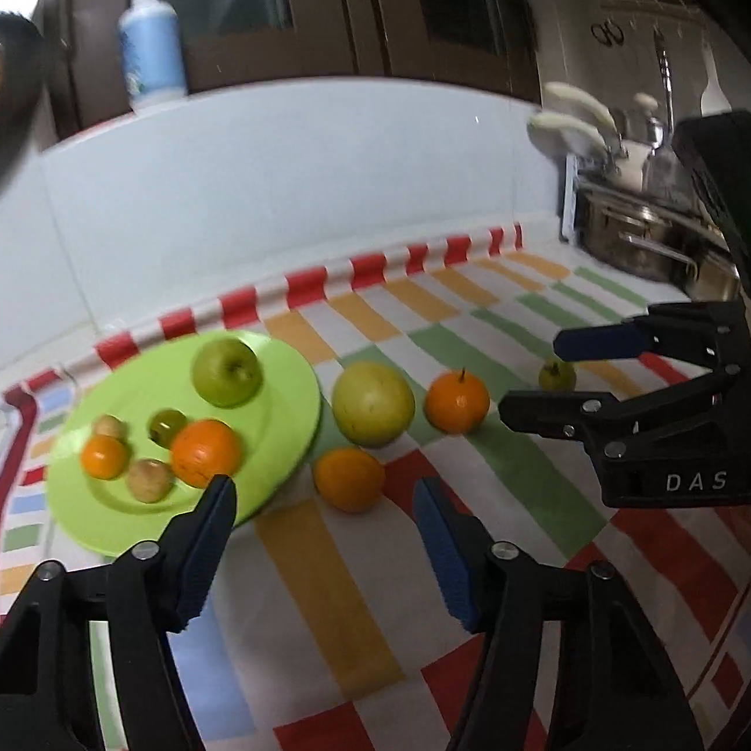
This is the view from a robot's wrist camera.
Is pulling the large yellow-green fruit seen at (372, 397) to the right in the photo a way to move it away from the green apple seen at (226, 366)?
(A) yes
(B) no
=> (A)
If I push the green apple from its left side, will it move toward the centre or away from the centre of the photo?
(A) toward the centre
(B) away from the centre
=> (A)
